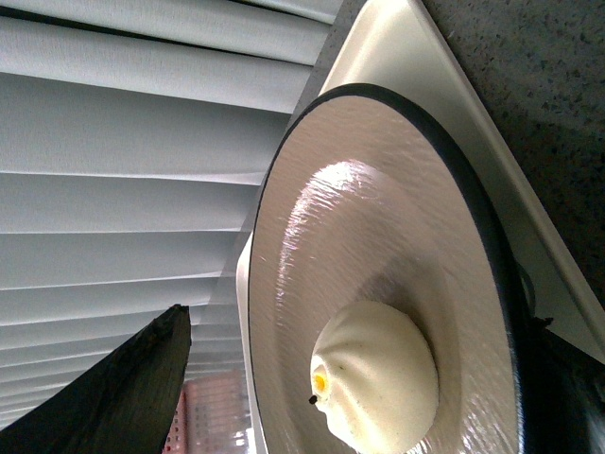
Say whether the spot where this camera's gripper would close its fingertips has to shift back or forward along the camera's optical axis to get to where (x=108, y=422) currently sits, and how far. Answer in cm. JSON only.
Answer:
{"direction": "back", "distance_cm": 3.3}

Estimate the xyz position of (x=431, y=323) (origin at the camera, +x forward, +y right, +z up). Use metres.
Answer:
(0.138, 0.047, -0.034)

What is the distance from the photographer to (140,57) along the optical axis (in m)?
0.27

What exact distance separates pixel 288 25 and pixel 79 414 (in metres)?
0.28

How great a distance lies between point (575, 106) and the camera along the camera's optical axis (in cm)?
11.8

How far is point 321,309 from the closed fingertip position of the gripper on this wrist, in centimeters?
12.6

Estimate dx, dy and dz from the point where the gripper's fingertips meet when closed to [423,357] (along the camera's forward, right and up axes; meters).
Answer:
(0.030, 0.034, -0.021)

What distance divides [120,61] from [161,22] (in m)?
0.04

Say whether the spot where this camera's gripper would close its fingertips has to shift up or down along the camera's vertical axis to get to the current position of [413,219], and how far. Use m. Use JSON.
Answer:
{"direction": "up", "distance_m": 0.027}

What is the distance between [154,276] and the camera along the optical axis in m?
0.60

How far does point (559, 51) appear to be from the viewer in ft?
0.40

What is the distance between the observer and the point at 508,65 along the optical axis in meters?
0.14

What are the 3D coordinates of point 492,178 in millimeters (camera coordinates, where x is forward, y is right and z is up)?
(135, 69, 19)

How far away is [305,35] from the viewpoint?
0.28 m

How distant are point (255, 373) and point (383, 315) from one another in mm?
150

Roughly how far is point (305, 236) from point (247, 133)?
0.631 ft

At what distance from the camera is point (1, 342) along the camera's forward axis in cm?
72.7

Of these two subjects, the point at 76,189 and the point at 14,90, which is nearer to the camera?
the point at 14,90

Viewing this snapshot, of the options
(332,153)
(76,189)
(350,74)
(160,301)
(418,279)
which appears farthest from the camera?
(160,301)

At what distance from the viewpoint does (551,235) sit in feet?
0.38

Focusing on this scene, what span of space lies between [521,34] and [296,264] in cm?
16.5

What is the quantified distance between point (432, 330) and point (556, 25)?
11.2 cm

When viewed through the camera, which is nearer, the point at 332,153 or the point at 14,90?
the point at 332,153

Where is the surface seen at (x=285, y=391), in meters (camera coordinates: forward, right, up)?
(0.237, -0.011, -0.101)

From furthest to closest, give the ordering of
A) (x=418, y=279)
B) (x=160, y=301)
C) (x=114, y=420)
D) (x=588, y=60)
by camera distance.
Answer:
(x=160, y=301) > (x=418, y=279) > (x=588, y=60) > (x=114, y=420)

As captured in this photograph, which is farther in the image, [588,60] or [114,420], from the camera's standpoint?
[588,60]

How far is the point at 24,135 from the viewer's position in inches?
12.38
